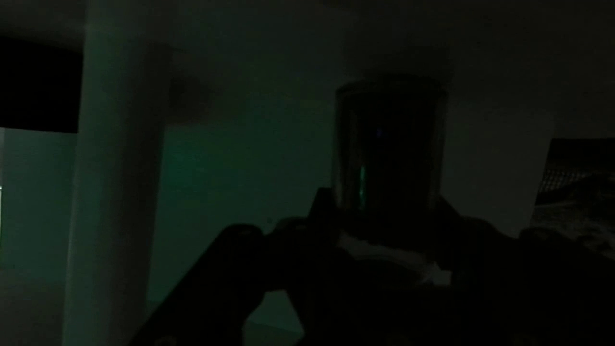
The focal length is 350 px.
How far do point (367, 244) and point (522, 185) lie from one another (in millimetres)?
263

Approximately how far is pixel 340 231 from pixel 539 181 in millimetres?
276

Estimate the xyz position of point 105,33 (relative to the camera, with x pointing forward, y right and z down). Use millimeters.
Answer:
(129, -75, -52)

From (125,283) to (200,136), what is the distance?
9.01 inches

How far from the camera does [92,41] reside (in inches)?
5.15

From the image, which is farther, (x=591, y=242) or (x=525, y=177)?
(x=591, y=242)

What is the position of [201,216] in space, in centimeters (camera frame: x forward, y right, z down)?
(36.5, -11.3, 4.3)

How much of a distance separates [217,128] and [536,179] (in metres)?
0.31

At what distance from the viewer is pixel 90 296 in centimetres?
14.1

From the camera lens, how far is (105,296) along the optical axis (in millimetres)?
142

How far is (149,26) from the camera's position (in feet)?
0.37

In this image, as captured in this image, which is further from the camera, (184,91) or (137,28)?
(184,91)

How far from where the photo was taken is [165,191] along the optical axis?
1.203 ft

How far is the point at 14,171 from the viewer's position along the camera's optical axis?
38.4cm

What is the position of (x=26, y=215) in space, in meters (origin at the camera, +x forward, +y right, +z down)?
(0.390, -0.313, 0.045)

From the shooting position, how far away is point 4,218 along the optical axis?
1.291ft

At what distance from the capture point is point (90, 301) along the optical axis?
0.14m

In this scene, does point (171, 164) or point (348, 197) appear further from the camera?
point (171, 164)

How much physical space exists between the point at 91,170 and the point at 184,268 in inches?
10.39

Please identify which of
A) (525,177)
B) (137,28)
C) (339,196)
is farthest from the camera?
(525,177)

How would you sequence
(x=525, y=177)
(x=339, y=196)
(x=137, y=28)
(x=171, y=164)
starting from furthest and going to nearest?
(x=171, y=164)
(x=525, y=177)
(x=339, y=196)
(x=137, y=28)

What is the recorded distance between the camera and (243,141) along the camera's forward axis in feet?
1.15

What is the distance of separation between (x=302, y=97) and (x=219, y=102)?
83 mm
